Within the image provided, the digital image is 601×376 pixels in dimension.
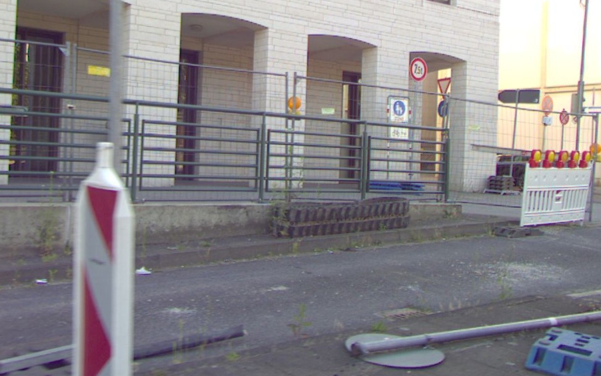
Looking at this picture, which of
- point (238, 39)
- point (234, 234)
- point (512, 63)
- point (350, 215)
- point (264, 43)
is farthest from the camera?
point (512, 63)

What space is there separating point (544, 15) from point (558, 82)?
3.16 m

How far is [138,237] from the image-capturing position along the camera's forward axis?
7.68m

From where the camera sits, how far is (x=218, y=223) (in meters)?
8.56

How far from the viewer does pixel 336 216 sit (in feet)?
30.8

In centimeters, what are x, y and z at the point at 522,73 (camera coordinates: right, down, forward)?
(1044, -540, 3366)

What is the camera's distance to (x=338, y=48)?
19.6 meters

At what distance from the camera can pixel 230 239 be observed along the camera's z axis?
813 cm

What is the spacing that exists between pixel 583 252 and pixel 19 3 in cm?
1203

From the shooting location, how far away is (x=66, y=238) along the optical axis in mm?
7162

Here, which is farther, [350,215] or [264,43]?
[264,43]

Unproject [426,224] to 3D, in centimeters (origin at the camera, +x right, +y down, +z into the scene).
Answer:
(183, 50, 1046)

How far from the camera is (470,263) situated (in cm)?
825

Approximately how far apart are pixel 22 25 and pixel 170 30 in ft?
12.6

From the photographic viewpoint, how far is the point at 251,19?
15.1 metres

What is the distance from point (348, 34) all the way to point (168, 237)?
10600mm

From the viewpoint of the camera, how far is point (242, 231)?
875cm

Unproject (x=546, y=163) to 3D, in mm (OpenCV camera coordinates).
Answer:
(4054, -437, 12020)

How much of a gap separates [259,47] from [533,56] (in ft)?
70.8

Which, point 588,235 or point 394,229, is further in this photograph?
point 588,235

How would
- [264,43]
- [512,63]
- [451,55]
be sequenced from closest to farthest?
[264,43], [451,55], [512,63]

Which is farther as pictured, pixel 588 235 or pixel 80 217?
pixel 588 235

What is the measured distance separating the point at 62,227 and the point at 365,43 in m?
12.3
